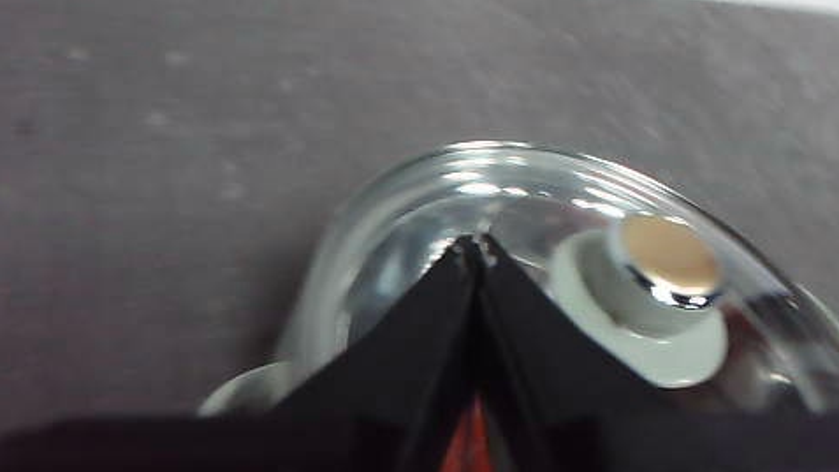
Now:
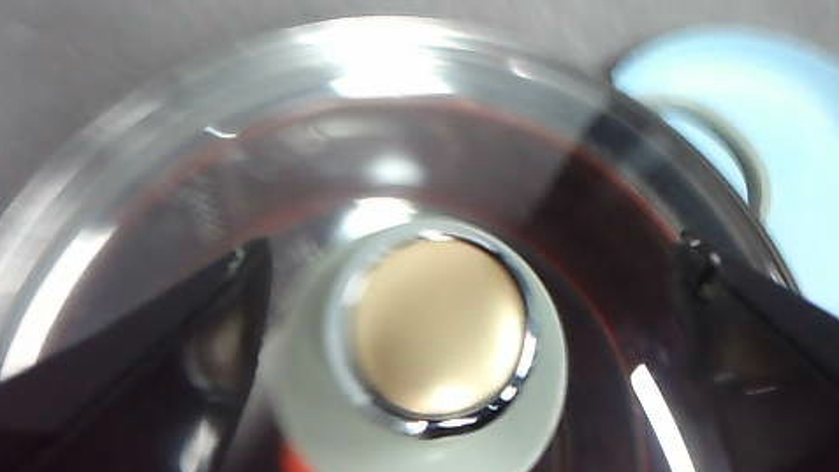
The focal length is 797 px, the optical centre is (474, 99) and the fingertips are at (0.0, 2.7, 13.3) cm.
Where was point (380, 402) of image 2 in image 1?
[641, 277]
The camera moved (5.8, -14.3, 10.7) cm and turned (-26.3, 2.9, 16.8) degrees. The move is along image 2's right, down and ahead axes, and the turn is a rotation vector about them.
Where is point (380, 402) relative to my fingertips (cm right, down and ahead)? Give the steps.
Match in image 1: (641, 277)
Lens distortion: small
Corrected for the turn = (641, 277) rotated by (26.3, -2.9, -16.8) degrees = (592, -141)
Parallax in y = -141 − 402 = -543 px
Pixels from centre = -141 − 99 = -240 px
Depth = (focal length × move down − pixels from centre × move ahead) ÷ parallax = (797 × (-14.3) − (-240) × 10.7) ÷ (-543) = (-11397.1 − (-2568)) ÷ (-543) = -8829.1 ÷ (-543) = 16.3 cm
Right of the camera = (x − centre x) × depth ÷ focal length = (380 − 474) × 16.3 ÷ 797 = -1.9 cm
Down from the camera = (y − centre y) × depth ÷ focal length = (402 − 99) × 16.3 ÷ 797 = 6.2 cm
Offset = (right, down, depth) − fingertips = (-1.9, 6.2, 16.3) − (0.0, 2.7, 13.3) = (-1.9, 3.5, 3.0) cm
Would the fingertips close on that exact spot? no
